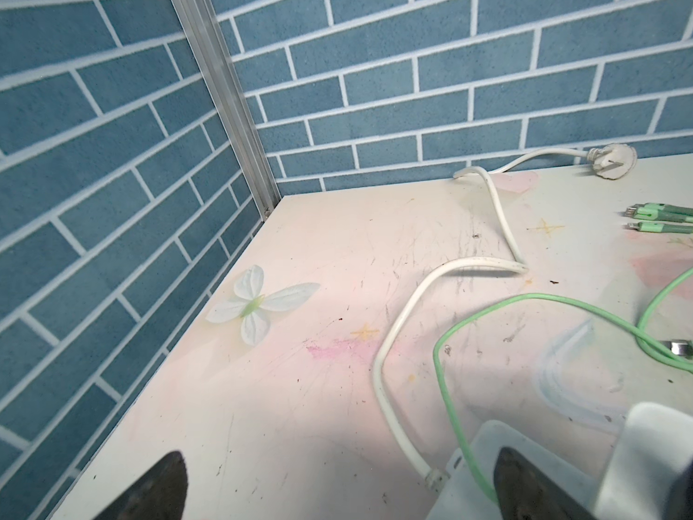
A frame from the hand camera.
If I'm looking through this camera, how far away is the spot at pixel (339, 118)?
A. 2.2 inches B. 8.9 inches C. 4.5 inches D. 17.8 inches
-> D. 17.8 inches
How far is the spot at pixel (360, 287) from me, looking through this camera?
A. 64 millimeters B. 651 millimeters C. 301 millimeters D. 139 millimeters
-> C. 301 millimeters
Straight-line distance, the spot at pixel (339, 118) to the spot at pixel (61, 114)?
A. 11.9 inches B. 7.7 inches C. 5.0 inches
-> A. 11.9 inches
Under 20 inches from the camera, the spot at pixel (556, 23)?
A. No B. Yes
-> B. Yes
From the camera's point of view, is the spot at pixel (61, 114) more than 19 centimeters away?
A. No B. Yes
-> B. Yes
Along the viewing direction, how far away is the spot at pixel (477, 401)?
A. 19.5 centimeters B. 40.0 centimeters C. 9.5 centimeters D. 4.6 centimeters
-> A. 19.5 centimeters
